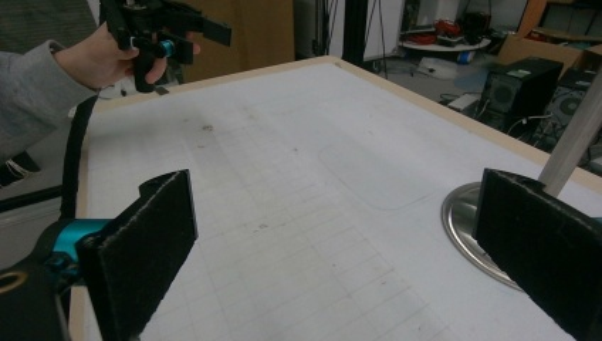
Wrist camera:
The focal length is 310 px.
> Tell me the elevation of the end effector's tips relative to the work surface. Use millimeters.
159 mm
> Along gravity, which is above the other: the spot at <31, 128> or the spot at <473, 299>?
the spot at <31, 128>
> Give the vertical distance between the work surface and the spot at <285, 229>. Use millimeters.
0 mm
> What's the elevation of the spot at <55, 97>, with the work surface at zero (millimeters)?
93 mm
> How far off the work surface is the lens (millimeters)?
231 mm
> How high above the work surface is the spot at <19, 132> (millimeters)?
58 mm
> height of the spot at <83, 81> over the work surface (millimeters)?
108 mm
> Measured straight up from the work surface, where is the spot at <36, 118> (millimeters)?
71 mm
